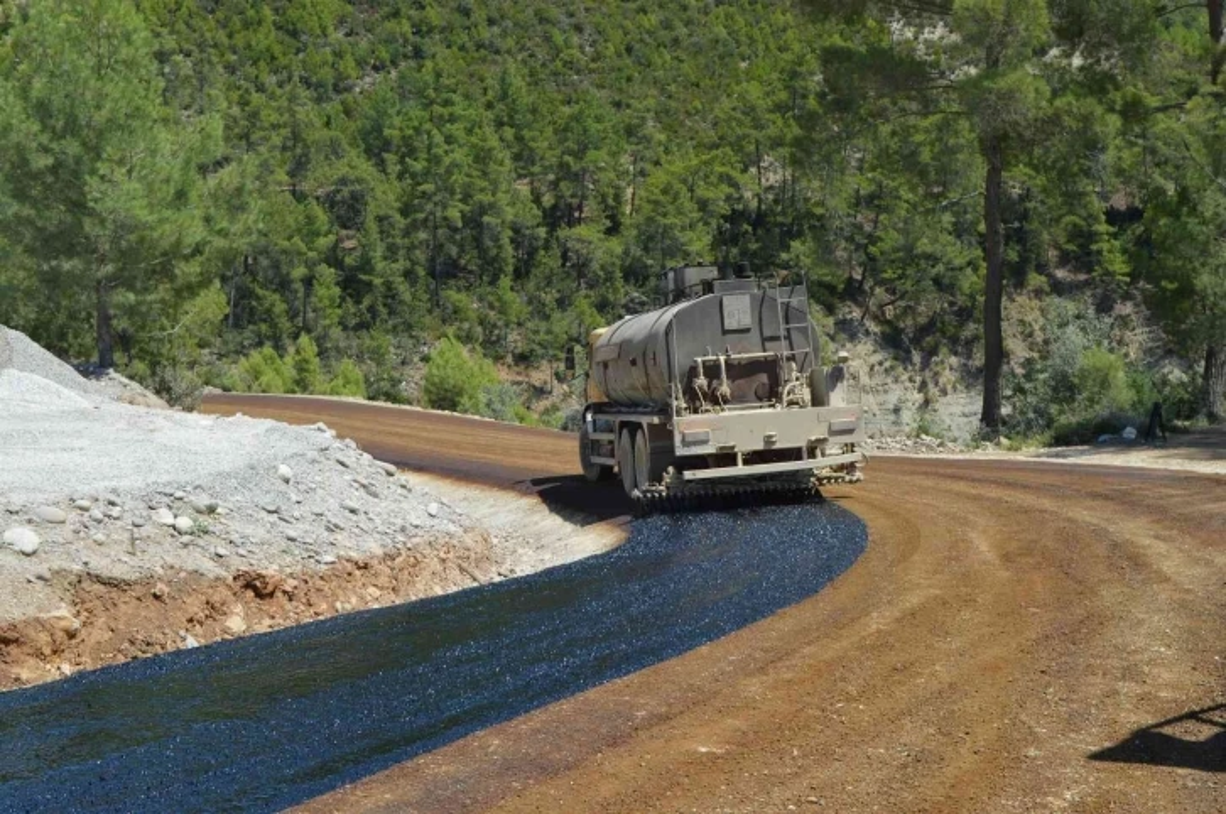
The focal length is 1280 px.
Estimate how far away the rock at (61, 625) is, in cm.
1178.9
